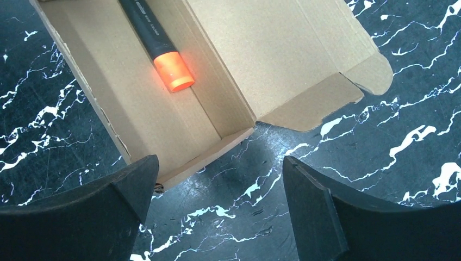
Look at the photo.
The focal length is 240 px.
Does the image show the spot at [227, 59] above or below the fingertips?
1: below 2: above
2
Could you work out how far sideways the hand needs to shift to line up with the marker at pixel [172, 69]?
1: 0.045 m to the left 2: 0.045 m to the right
1
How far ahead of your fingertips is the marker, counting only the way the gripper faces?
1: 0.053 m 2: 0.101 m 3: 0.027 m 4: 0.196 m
2
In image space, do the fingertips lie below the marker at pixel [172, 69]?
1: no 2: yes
2
